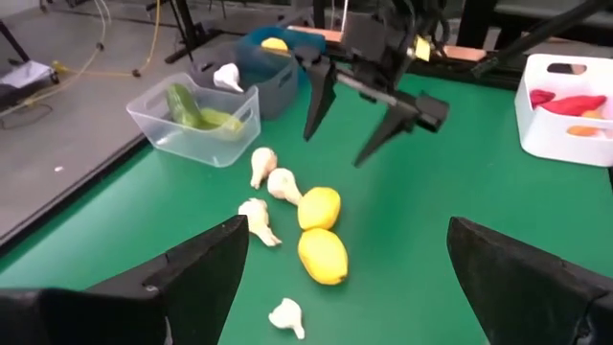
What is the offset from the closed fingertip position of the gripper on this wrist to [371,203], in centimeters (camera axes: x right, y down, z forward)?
(7.9, 2.1, 33.6)

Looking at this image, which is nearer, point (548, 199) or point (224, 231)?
point (224, 231)

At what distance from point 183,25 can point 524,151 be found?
3.29 metres

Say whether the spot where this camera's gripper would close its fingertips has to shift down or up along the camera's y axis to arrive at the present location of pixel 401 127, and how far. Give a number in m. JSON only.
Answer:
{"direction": "up", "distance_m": 0.067}

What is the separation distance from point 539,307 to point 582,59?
0.69 meters

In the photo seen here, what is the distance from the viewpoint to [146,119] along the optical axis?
1.667 feet

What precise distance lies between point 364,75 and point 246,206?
0.21m

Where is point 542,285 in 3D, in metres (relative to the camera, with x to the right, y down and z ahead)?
(0.048, 0.022, 0.063)

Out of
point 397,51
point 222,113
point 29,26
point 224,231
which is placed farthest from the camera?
point 29,26

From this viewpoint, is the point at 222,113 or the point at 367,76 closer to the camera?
the point at 367,76

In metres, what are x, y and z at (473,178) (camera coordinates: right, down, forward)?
(0.248, 0.004, 0.465)

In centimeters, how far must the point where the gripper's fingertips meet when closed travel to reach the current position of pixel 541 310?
6.0

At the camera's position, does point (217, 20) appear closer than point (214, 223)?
No

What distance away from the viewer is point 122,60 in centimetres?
318.5

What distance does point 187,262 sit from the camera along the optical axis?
0.07 metres

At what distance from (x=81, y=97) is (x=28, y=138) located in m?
0.58

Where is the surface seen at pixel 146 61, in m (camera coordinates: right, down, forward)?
(-1.655, -1.158, 3.124)

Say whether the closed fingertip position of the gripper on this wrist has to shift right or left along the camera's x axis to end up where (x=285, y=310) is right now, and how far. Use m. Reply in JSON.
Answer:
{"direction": "left", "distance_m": 0.034}

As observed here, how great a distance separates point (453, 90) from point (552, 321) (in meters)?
0.66

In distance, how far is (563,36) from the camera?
0.65m

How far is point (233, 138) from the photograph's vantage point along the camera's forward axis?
50.2cm

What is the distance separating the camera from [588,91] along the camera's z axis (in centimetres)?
54.2

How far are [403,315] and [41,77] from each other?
3.75m

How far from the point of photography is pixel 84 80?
9.605 feet

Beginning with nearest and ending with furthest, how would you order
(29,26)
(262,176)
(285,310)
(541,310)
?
(541,310)
(285,310)
(262,176)
(29,26)

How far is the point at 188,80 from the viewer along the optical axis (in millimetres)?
602

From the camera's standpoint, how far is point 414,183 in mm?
467
